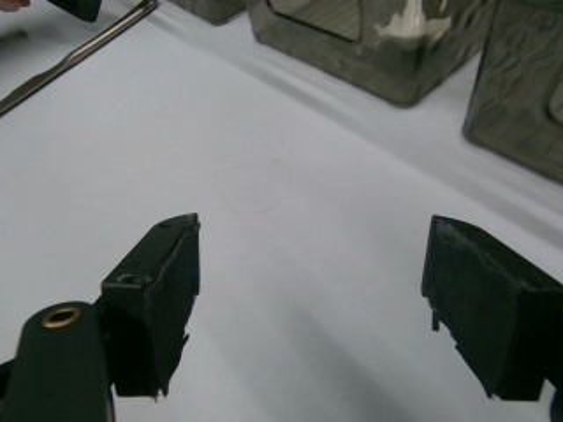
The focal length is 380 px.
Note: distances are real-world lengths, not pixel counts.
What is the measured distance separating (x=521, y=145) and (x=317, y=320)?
0.409 feet

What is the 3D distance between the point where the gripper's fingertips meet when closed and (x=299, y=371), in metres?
0.066

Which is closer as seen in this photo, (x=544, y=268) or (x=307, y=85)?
(x=544, y=268)

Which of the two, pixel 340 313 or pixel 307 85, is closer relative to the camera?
pixel 340 313

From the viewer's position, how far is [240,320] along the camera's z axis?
16.5 centimetres

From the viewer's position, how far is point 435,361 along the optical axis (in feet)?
0.460

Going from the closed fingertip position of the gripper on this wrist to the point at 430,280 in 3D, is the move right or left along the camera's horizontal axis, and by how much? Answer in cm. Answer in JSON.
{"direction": "right", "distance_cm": 3.2}

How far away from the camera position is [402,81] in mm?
211

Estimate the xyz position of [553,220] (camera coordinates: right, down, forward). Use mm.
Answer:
(115, 4, 163)

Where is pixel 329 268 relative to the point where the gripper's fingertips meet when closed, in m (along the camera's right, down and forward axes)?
(0.015, 0.019, 0.059)

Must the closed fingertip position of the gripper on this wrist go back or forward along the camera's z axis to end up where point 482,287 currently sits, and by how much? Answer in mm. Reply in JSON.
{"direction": "back", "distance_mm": 35}

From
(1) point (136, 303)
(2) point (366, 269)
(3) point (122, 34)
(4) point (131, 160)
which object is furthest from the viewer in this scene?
(3) point (122, 34)

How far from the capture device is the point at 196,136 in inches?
9.58

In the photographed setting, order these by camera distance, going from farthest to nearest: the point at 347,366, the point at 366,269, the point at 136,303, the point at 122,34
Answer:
the point at 122,34 > the point at 366,269 > the point at 347,366 > the point at 136,303

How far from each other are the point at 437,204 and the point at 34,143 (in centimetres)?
27.7

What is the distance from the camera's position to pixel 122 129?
265 mm

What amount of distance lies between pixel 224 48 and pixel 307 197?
0.170 metres

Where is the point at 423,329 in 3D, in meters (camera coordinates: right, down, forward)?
(0.054, 0.046, 0.147)

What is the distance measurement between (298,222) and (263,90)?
11.3 cm

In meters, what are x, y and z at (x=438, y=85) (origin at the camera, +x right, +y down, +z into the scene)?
(0.094, -0.075, 0.229)

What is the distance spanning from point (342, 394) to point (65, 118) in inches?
10.84

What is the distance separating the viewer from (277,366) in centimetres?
15.0

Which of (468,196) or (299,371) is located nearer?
(299,371)

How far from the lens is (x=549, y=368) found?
6.9cm

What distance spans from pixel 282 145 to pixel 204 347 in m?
0.119

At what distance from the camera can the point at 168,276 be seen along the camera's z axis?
7.5cm

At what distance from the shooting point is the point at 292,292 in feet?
0.549
